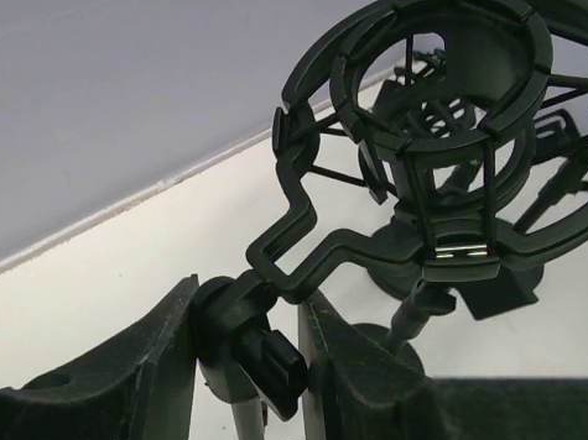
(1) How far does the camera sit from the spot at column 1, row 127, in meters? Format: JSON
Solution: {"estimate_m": 0.419}
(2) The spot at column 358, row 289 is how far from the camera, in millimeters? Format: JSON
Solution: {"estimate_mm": 555}
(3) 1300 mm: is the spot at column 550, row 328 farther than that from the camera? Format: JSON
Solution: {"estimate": false}
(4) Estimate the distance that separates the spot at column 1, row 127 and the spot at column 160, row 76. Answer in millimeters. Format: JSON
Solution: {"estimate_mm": 167}
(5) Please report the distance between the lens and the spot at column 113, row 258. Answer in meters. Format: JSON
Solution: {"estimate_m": 0.531}
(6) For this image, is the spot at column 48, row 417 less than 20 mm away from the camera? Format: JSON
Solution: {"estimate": false}
